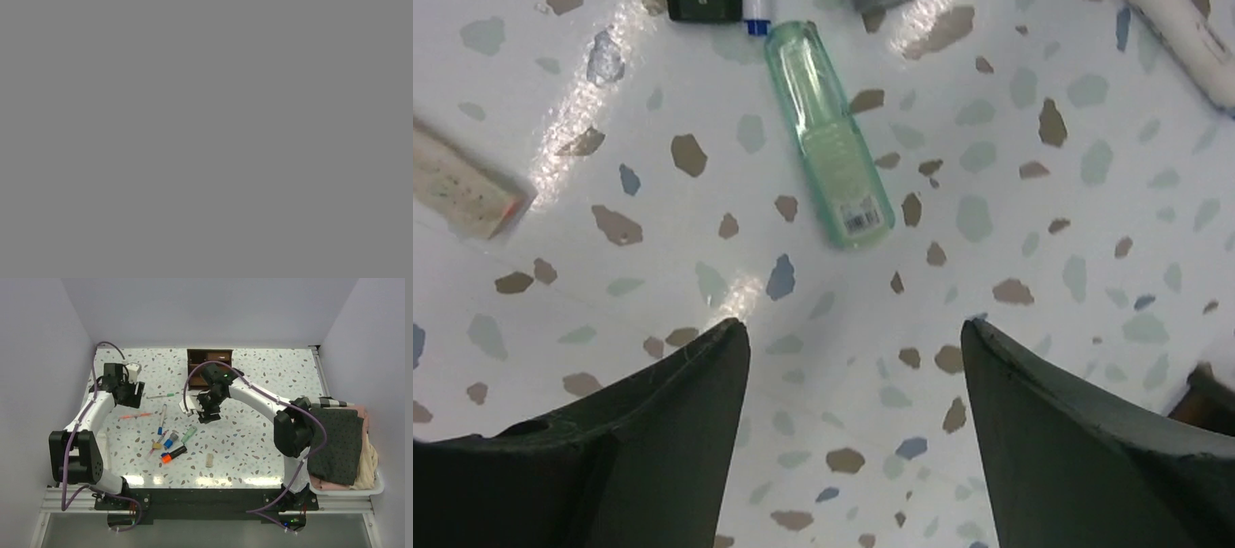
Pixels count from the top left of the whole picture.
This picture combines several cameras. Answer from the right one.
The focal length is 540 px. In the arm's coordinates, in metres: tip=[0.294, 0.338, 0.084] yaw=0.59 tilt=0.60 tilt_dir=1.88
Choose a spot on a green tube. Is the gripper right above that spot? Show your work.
Green tube: pixel (827, 137)
Spot straight below the gripper: (819, 255)
Gap right in the image ≈ 0.002 m
Gap up in the image ≈ 0.048 m
Image right, in the arm's axes = (cos(yaw), sin(yaw)) = (cos(0.59), sin(0.59)) = (0.831, 0.556)
Image up, in the arm's axes = (-sin(yaw), cos(yaw)) = (-0.556, 0.831)
Move = gap right × image right + gap up × image up = 0.002 × (0.831, 0.556) + 0.048 × (-0.556, 0.831) = (-0.025, 0.041) m
New position = tip + move = (0.294, 0.338) + (-0.025, 0.041) = (0.269, 0.379) m
Length of the move = √((-0.025)² + 0.041²) = 0.048 m
Lined up (within 0.02 m)? 0.048 ≥ 0.02, so no
